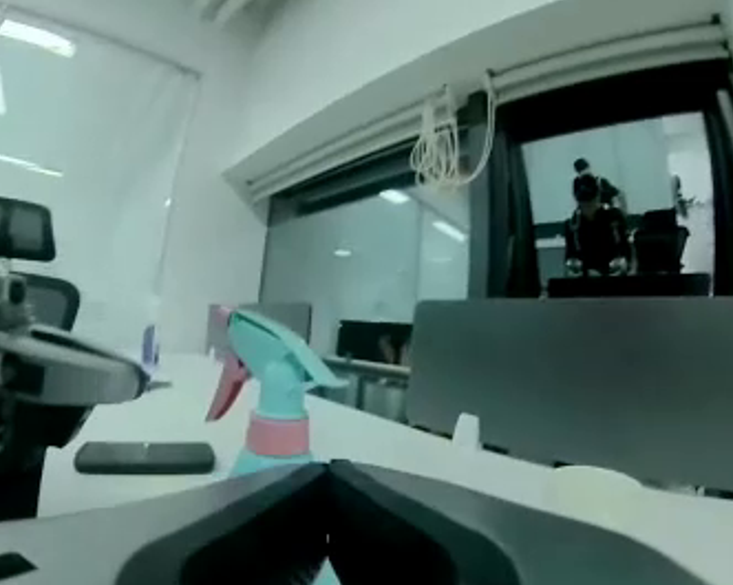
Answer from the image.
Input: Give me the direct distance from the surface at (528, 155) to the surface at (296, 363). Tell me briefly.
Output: They're about 1277 millimetres apart.
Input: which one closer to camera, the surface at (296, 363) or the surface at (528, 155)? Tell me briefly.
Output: The surface at (296, 363) is nearer the lens.
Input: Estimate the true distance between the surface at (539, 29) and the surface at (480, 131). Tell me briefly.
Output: Somewhere around 352 millimetres.
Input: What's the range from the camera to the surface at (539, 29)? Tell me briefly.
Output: Roughly 725 millimetres from the viewpoint.
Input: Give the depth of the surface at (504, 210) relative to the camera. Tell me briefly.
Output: 977 millimetres from the camera.
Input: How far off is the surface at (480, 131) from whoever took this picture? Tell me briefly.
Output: The camera is 1004 millimetres from the surface at (480, 131).
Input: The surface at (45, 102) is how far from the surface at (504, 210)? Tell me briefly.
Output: 2073 millimetres
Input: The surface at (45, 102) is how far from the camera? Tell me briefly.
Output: 1064 millimetres from the camera.
